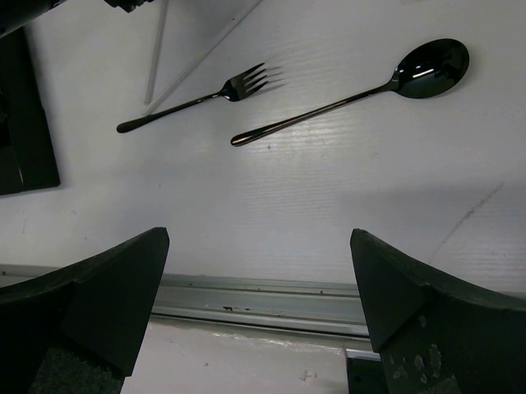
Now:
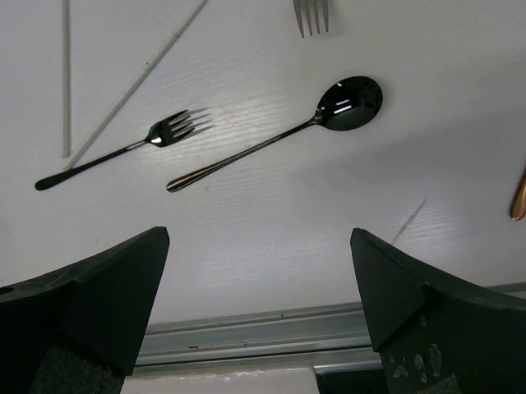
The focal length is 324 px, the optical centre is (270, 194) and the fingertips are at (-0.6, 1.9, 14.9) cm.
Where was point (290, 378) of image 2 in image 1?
[320, 357]
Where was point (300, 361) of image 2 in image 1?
[332, 341]
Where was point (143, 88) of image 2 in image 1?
[225, 43]
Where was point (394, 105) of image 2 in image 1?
[481, 74]
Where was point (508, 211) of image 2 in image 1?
out of view
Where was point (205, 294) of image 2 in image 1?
[248, 254]
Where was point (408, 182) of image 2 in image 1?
[485, 161]
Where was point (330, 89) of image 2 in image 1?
[413, 51]
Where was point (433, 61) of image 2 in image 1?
out of view
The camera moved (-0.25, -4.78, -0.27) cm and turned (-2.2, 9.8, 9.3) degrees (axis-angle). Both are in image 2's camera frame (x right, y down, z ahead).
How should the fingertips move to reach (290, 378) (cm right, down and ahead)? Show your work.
Match in image 1: (320, 357)
Lens distortion: small
Without the rotation = (320, 357) rotated by (2.2, -9.8, -9.3) degrees = (288, 334)
Shift in y = 334 - 378 = -44 px
Pixels from centre = 334 - 194 = 140 px
Depth = (focal length * move down - pixels from centre * move ahead) / shift = (324 * (-4.78) - 140 * (-0.27)) / (-44) = (-1548.72 - (-37.8)) / (-44) = -1510.92 / (-44) = 34.3 cm
Right of the camera ~ 2.2 cm
Down from the camera ~ 19.8 cm
Offset = (right, down, depth) - fingertips = (2.2, 19.8, 34.3) - (-0.6, 1.9, 14.9) = (2.8, 17.9, 19.4) cm
Would closing now pinch that exact spot? no
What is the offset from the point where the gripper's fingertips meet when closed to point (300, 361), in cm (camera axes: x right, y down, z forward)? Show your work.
Match in image 1: (332, 341)
Lens distortion: small
Without the rotation = (332, 341) rotated by (2.2, -9.8, -9.3) degrees = (296, 316)
Shift in y = 316 - 361 = -45 px
Pixels from centre = 316 - 194 = 122 px
Depth = (focal length * move down - pixels from centre * move ahead) / shift = (324 * (-4.78) - 122 * (-0.27)) / (-45) = (-1548.72 - (-32.94)) / (-45) = -1515.78 / (-45) = 33.7 cm
Right of the camera ~ 3.2 cm
Down from the camera ~ 17.5 cm
Offset = (right, down, depth) - fingertips = (3.2, 17.5, 33.7) - (-0.6, 1.9, 14.9) = (3.8, 15.6, 18.8) cm
Would closing now pinch that exact spot? no
